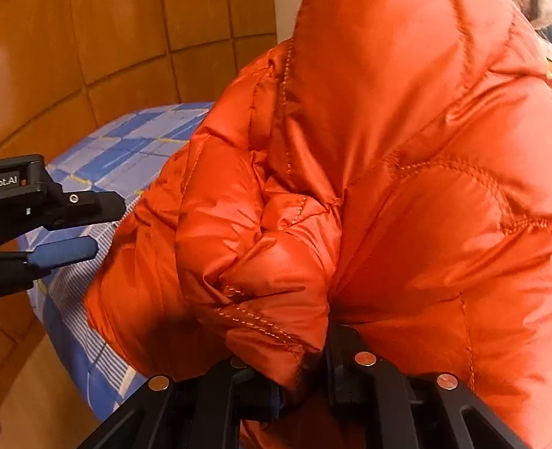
In this image, the depth of the spot at pixel (425, 90) is roughly 10 cm.
The camera's distance to the spot at pixel (198, 69) comes out to 100 cm.
The depth of the spot at pixel (423, 357) is 8 cm.
The depth of the spot at pixel (236, 362) is 8 cm.
